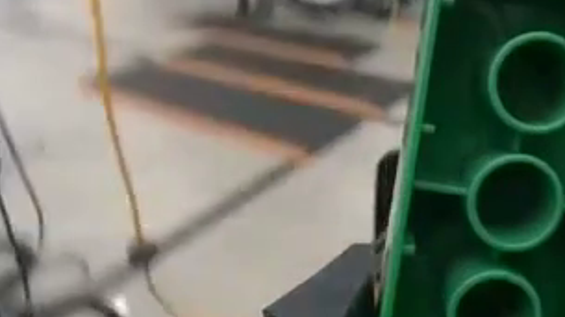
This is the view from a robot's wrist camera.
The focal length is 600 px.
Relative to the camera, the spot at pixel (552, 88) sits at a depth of 0.08 metres.
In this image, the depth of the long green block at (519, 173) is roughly 0.08 metres.
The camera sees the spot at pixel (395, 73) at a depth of 3.12 metres.
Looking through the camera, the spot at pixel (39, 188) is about 2.18 metres away.
